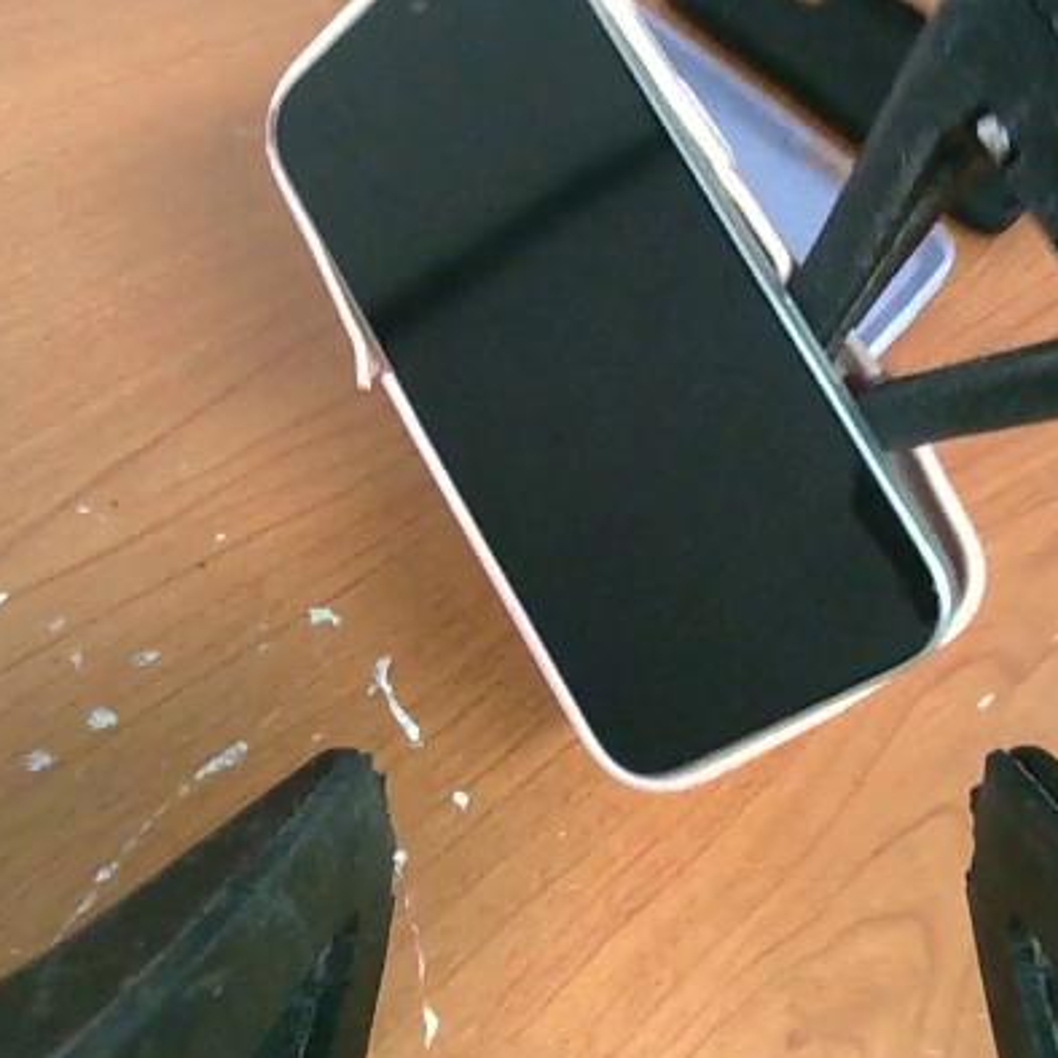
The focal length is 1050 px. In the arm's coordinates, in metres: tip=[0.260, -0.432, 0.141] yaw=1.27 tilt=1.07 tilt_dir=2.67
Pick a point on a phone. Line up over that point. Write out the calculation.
Phone: at (597, 320)
Where the gripper would land: (484, 995)
Error right in the picture ~ -0.003 m
Error up in the picture ~ 0.088 m
Picture right, in the arm's axes = (cos(yaw), sin(yaw)) = (cos(1.27), sin(1.27)) = (0.296, 0.955)
Picture up, in the arm's axes = (-sin(yaw), cos(yaw)) = (-0.955, 0.296)
Move = error right * picture right + error up * picture up = -0.003 * (0.296, 0.955) + 0.088 * (-0.955, 0.296) = (-0.085, 0.023) m
Target = tip + move = (0.260, -0.432) + (-0.085, 0.023) = (0.175, -0.409) m
Length of the move = sqrt((-0.085)**2 + 0.023**2) = 0.088 m
Lined up to begin with (within 0.02 m)? 0.088 >= 0.02, so no
